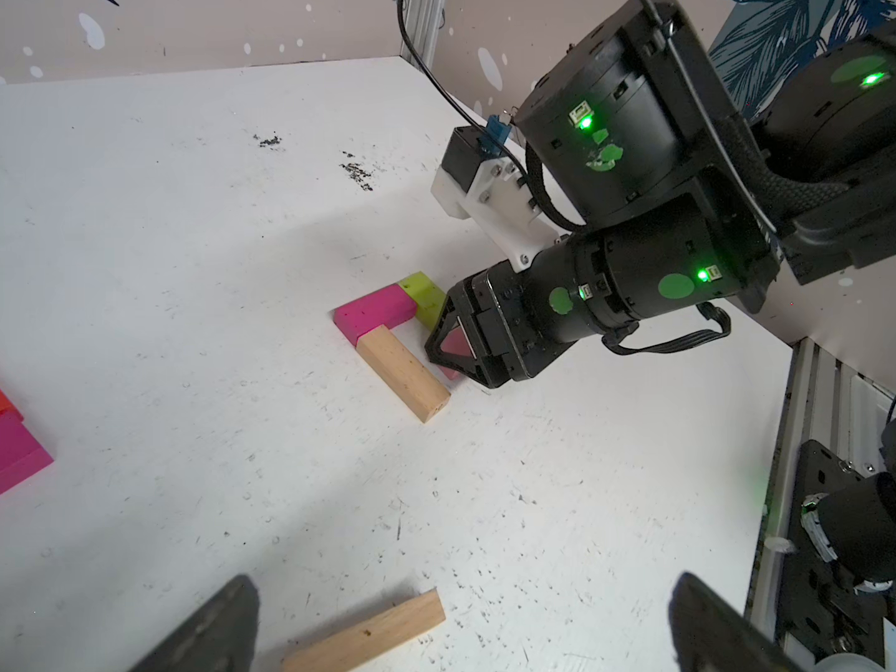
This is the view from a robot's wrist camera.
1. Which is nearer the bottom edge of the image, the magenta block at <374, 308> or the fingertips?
The fingertips are closer to the bottom edge than the magenta block at <374, 308>.
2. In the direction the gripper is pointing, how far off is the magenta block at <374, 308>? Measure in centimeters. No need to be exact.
About 25 centimeters along the axis.
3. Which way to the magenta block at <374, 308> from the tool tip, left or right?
Left, that's it.
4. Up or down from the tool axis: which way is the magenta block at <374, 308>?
Shift down.
